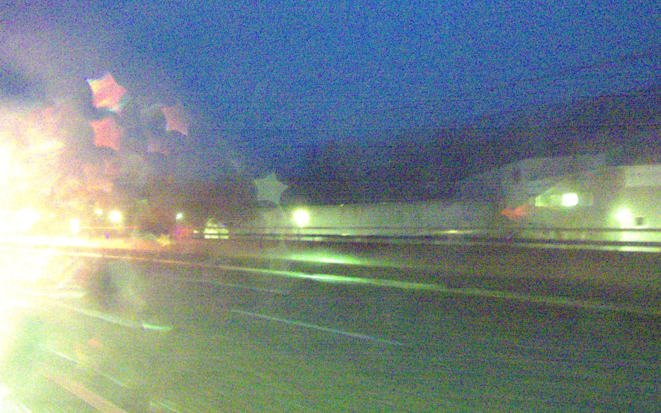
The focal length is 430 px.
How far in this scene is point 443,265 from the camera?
27.6 feet

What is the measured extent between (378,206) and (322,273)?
64.2 metres

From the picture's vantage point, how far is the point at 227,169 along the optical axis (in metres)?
52.7

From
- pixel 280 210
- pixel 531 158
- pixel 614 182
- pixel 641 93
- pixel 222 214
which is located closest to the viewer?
pixel 641 93

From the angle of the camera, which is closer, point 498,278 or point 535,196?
point 498,278

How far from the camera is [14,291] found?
8.93 metres

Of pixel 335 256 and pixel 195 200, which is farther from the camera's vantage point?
pixel 195 200

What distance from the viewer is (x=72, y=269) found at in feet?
42.8

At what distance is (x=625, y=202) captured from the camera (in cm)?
3598

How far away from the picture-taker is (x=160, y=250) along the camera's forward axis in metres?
14.4

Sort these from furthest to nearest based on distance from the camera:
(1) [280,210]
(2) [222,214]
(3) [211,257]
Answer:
1. (1) [280,210]
2. (2) [222,214]
3. (3) [211,257]

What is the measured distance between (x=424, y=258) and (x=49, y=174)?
102 ft

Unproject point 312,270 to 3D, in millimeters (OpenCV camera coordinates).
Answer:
(-448, 1477, 10243)

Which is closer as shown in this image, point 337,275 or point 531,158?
point 337,275

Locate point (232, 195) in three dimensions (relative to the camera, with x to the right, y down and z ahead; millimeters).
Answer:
(-11984, -1296, 52027)

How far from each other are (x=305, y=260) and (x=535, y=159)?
189 ft

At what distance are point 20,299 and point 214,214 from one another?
1783 inches

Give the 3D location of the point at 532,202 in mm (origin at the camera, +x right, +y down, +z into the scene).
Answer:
(26839, -513, 59372)

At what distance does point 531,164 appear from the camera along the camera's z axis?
60.2 m

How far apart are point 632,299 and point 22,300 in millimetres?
10511

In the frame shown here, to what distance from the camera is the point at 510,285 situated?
758 centimetres

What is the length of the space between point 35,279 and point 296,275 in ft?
23.1

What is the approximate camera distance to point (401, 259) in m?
8.94
